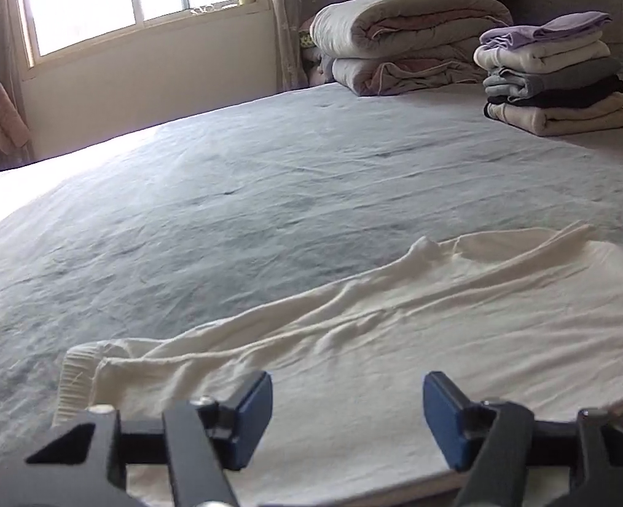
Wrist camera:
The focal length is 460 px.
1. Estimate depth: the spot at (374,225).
0.411 meters.
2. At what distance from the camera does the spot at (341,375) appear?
0.229 meters.
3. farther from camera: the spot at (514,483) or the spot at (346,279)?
The spot at (346,279).
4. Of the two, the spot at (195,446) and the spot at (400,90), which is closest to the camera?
The spot at (195,446).
